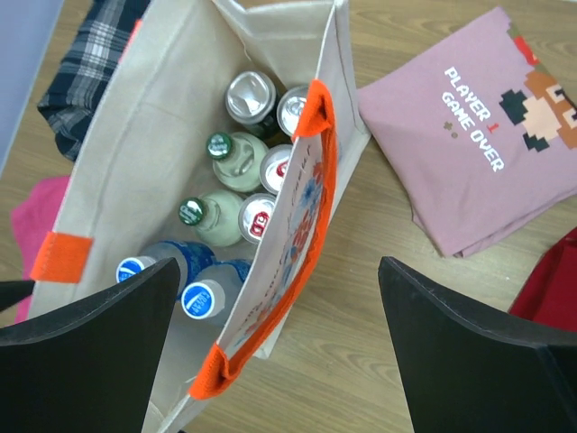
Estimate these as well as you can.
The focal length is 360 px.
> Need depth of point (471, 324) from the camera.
about 77 millimeters
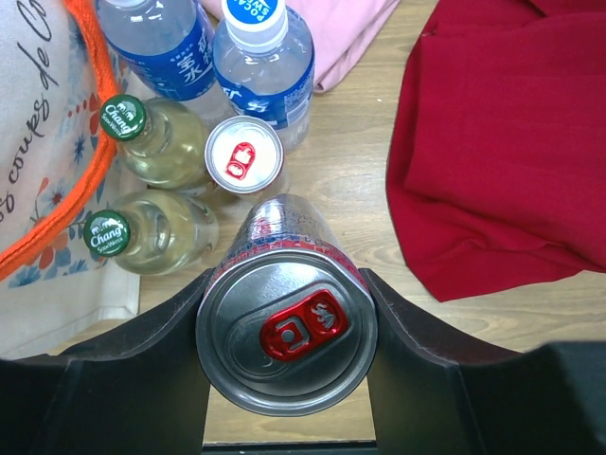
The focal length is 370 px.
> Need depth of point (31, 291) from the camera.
about 246 millimeters
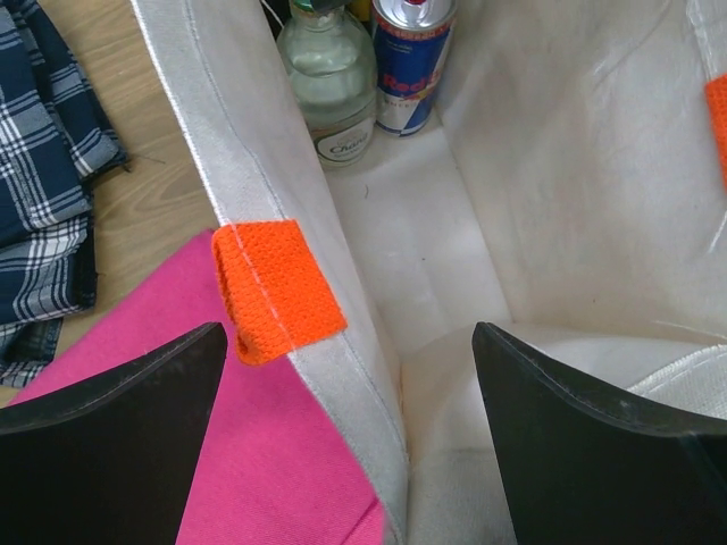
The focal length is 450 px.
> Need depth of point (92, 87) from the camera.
about 386 millimeters
